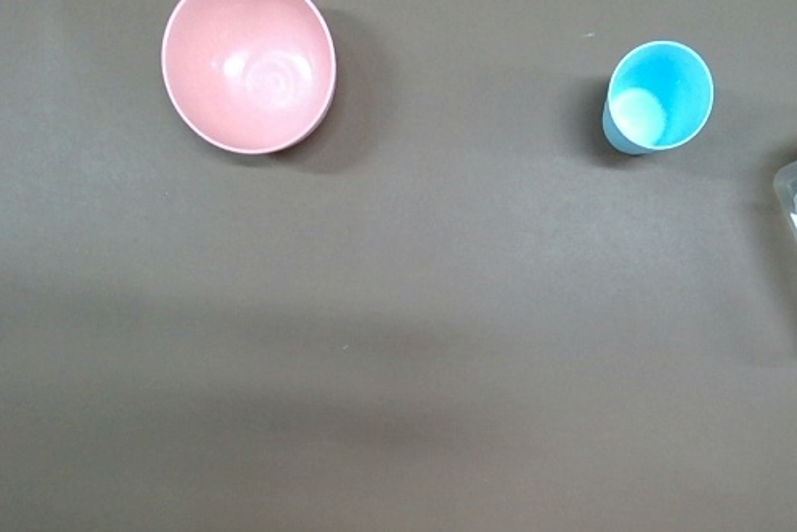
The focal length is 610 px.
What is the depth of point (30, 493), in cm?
57.5
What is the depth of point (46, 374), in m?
0.56
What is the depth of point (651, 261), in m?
0.54
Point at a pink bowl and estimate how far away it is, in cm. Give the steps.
Location: (248, 44)
Edges: (161, 62), (335, 62)
Apparent size = 335 - 161 = 174 px
Real size ≈ 13.3 cm
Depth = focal length × real size / apparent size = 610 × 13.3 / 174 = 46.6 cm
